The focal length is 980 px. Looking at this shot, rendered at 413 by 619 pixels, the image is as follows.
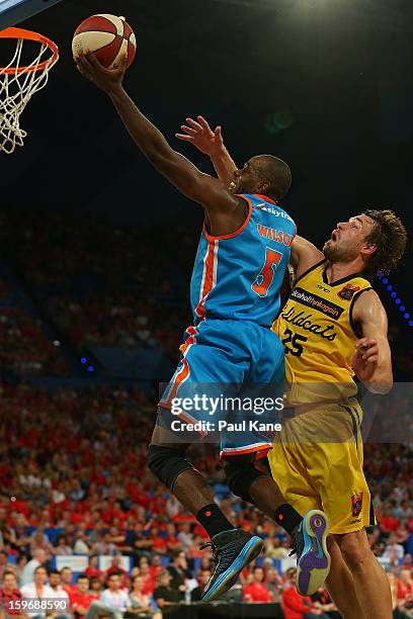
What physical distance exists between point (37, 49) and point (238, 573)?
16.9ft

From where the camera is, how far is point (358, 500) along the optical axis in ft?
17.9

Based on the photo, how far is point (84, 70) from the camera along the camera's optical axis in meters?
4.95

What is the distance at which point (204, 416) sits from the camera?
16.2 feet

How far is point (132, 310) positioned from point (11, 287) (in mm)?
3010

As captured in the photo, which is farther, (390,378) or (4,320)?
(4,320)

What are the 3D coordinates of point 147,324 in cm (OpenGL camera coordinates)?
(-147, -36, -2427)

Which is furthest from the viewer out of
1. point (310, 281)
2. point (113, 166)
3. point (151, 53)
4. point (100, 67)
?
point (113, 166)

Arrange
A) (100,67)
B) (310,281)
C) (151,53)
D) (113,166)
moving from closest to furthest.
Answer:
(100,67) < (310,281) < (151,53) < (113,166)

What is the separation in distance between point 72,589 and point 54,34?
10.1 meters

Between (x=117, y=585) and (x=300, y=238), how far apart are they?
6.70 meters

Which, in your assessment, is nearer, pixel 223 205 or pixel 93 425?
pixel 223 205

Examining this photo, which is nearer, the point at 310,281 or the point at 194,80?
the point at 310,281

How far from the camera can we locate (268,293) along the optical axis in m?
5.28

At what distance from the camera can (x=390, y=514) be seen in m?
17.1

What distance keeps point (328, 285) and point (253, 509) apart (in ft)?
36.9

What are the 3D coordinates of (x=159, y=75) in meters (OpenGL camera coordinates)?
(-0.94, 4.69, -19.59)

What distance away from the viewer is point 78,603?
11.2 m

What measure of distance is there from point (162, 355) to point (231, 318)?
59.3 ft

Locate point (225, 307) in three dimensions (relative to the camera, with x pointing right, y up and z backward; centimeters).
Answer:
(10, 1, -513)

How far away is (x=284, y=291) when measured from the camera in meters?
6.14

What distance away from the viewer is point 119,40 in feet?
16.4

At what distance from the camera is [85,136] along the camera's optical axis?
22.7 m
